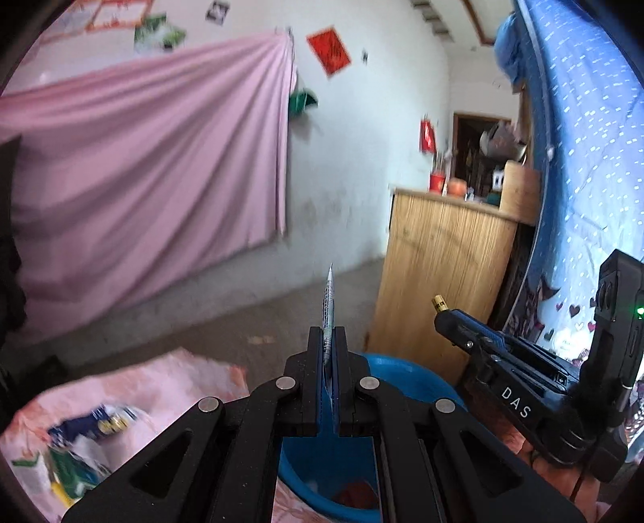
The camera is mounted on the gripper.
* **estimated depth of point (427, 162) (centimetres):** 258.6
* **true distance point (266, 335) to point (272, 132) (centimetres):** 95.7
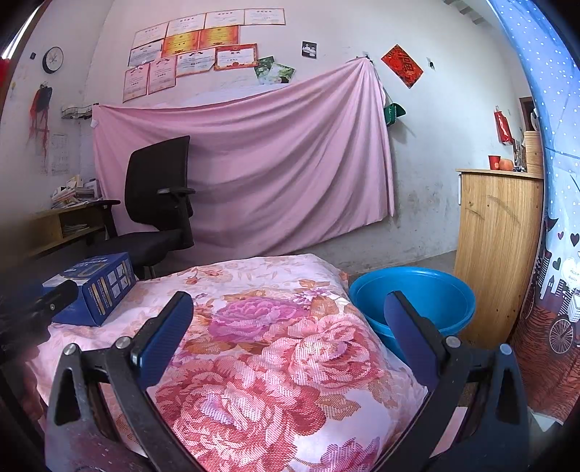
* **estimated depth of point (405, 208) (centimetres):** 144.5
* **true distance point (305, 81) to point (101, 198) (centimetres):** 142.3
